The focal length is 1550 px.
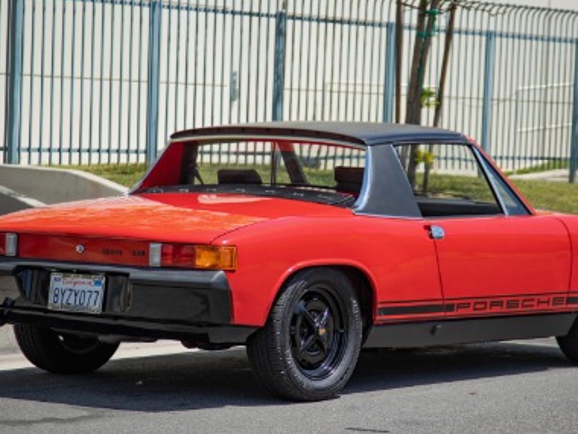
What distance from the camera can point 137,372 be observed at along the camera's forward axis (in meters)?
8.84

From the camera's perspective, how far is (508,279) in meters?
8.72

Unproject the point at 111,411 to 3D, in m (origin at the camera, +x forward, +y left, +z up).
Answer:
(7.46, 0.85, -0.93)

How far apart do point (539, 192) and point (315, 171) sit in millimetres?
13001

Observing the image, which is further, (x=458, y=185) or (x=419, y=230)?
(x=458, y=185)

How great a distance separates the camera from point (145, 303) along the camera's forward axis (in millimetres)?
7383

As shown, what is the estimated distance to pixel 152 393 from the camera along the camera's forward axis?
8.06 meters

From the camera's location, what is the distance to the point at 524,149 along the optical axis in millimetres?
25179

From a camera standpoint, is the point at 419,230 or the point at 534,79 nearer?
the point at 419,230

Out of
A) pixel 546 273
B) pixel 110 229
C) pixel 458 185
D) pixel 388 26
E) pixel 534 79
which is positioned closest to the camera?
pixel 110 229

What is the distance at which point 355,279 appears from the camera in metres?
8.01

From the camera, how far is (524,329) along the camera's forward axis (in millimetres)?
8916

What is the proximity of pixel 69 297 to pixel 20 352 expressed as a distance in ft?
6.36

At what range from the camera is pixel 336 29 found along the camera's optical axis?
2131cm

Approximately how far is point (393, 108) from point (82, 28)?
5.09 metres

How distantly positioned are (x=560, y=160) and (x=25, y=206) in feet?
39.1

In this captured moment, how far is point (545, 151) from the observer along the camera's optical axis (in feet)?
86.8

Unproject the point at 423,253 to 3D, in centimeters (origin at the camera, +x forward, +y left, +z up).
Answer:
(823, -71, -19)

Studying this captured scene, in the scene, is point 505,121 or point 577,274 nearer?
point 577,274

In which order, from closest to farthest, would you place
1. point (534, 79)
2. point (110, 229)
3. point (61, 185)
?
point (110, 229), point (61, 185), point (534, 79)

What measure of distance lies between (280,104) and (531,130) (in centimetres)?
722

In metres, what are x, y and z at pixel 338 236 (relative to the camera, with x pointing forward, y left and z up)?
(7.75, -0.25, -0.10)

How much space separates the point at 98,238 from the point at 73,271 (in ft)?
0.69
